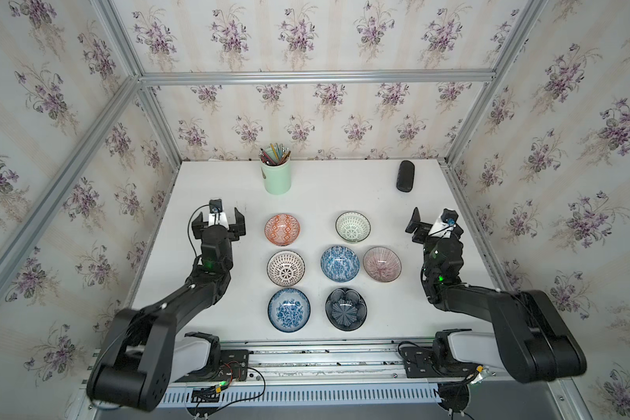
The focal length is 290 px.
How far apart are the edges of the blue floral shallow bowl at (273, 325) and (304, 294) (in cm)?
11.9
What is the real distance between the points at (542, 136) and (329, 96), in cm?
66.7
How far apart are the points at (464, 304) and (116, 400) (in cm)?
62.3
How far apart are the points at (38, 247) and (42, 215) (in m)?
0.09
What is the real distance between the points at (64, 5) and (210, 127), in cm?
54.3
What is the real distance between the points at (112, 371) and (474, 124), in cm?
126.3
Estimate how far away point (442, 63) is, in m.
0.96
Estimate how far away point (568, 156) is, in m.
0.75
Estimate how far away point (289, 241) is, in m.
0.97
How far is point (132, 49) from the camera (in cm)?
89.2
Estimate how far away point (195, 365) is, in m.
0.60
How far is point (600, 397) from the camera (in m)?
0.66
